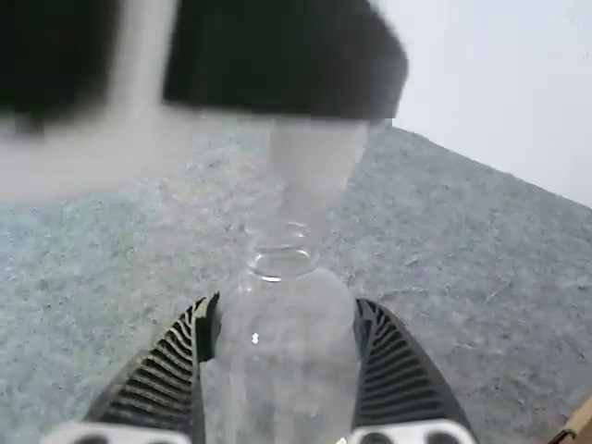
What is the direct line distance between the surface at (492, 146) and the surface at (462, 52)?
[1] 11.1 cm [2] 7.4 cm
1

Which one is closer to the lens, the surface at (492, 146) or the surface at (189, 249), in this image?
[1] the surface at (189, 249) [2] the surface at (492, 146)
1

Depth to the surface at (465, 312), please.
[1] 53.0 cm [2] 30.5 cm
2

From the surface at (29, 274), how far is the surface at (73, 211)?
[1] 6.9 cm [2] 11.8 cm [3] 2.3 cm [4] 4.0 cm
1

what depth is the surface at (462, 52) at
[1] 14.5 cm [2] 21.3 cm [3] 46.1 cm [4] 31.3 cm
3

